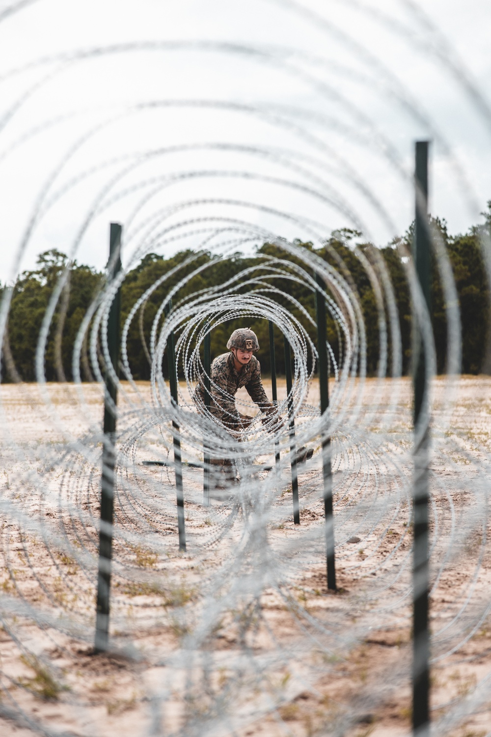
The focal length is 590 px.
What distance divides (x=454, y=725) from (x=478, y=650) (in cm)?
77

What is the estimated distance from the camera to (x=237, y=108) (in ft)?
7.22

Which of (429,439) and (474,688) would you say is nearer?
(429,439)

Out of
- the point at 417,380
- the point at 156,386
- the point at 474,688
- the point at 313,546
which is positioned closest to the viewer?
the point at 417,380

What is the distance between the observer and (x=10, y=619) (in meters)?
3.52

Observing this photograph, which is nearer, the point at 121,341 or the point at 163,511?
the point at 121,341

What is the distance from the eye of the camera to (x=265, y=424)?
5.49 m

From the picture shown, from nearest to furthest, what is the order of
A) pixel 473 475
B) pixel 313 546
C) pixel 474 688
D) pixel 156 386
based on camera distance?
1. pixel 474 688
2. pixel 156 386
3. pixel 313 546
4. pixel 473 475

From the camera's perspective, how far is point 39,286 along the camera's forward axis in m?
39.2

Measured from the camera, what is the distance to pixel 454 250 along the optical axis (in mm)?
30156

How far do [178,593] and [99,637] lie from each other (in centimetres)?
68

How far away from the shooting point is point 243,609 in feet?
11.3

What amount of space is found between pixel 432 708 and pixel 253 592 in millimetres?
1294

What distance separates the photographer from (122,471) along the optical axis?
8086mm

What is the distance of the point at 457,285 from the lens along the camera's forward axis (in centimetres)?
3011

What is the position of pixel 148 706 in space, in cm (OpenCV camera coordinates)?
(-42, 146, 254)

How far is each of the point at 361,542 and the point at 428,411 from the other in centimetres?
322

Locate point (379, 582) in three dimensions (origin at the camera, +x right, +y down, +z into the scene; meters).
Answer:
(0.92, 1.47, 4.02)

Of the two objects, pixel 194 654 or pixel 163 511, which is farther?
pixel 163 511

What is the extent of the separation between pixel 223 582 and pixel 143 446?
1313 mm

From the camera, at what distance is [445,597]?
12.3 feet

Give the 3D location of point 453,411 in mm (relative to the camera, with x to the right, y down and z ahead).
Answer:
(5441, 1124, 15375)

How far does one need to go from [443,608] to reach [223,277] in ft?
116
